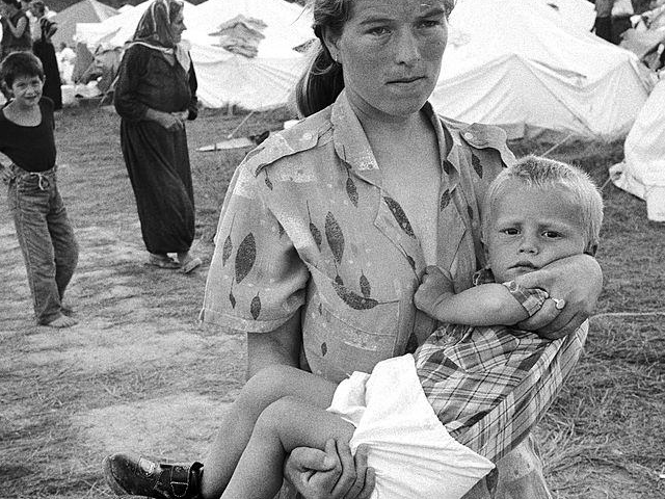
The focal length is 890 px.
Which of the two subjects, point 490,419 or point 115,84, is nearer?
point 490,419

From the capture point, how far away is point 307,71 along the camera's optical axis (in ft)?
5.54

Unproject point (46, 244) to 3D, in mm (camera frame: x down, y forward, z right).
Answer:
(-27, 5171, -1661)

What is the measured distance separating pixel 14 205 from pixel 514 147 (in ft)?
22.6

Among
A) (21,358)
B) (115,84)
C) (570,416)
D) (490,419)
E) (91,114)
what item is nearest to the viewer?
(490,419)

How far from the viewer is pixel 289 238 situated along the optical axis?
1.40 metres

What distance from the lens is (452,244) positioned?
1483 mm

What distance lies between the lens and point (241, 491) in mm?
1422

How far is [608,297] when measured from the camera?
18.1 ft

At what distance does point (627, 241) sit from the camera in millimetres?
6986

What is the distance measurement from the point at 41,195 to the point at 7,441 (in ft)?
5.67

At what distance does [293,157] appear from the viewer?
143 centimetres

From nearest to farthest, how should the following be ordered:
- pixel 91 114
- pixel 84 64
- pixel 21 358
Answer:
1. pixel 21 358
2. pixel 91 114
3. pixel 84 64

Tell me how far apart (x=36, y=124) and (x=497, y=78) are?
24.8 ft

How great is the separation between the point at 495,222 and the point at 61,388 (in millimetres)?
3445

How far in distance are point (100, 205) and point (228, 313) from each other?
7838mm

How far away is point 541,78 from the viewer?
1142cm

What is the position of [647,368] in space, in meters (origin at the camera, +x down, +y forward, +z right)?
(0.59, 4.36, 1.56)

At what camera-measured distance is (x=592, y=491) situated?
131 inches

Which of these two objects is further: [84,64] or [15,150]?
[84,64]

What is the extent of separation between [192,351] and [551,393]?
3683 mm

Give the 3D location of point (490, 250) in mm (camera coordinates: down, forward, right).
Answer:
(1, 1529, 273)
